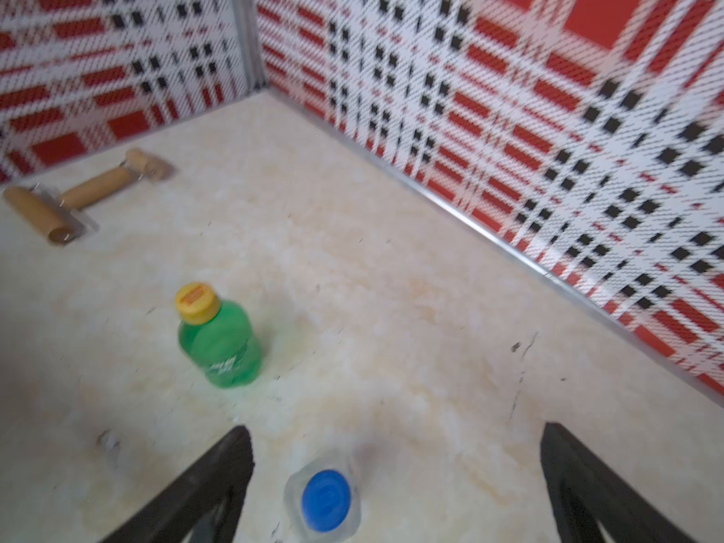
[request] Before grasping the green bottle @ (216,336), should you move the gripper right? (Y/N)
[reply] N
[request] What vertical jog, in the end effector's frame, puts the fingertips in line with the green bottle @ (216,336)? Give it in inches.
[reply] Down 3.5 in
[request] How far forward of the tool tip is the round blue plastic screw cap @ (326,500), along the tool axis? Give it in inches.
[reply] 2.2 in
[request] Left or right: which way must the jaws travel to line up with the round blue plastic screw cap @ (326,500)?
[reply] Left
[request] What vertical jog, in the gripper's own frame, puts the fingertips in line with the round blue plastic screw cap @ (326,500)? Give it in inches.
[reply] Down 5.2 in
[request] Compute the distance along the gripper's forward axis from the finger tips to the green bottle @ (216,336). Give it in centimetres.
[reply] 16.6 cm
